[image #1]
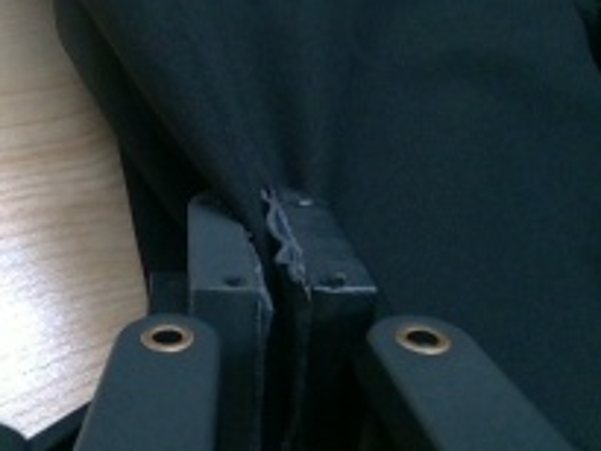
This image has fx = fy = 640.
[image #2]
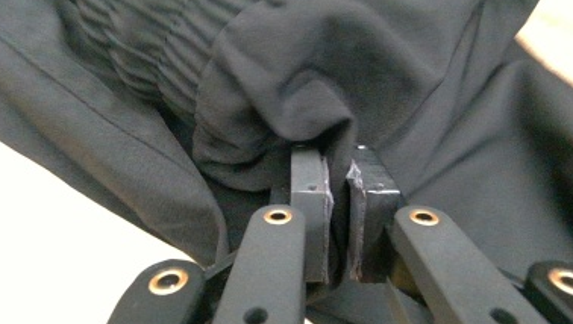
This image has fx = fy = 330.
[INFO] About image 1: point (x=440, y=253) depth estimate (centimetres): 17.2
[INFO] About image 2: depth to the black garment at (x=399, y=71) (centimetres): 9.5
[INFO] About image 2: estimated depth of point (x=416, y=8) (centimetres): 9.2
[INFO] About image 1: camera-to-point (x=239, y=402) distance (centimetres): 8.2
